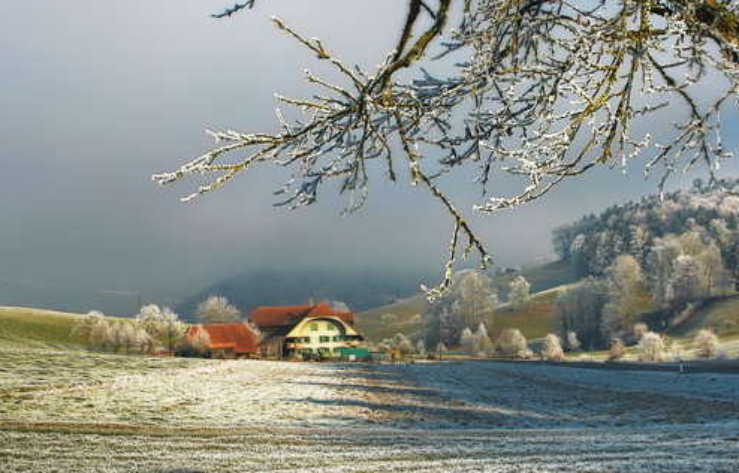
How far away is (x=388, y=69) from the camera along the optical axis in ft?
18.4

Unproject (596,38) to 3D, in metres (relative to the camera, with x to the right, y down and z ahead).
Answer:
(1.28, -1.11, 4.81)

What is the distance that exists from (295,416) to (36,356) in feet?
68.9

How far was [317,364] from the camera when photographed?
63.5 metres

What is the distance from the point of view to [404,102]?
589cm

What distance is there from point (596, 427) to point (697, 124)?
29.6 metres

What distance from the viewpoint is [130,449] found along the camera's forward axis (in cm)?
2334

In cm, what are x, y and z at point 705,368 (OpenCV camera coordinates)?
(2287, 897, 5806)

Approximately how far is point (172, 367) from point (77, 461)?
30340 mm

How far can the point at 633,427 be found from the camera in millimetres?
31868

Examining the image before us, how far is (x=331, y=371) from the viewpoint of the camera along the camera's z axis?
54.1 meters

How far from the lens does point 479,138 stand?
20.4ft

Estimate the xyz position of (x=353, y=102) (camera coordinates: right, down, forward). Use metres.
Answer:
(-0.08, -0.84, 5.55)

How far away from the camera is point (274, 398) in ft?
125

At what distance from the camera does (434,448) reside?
24.5 m
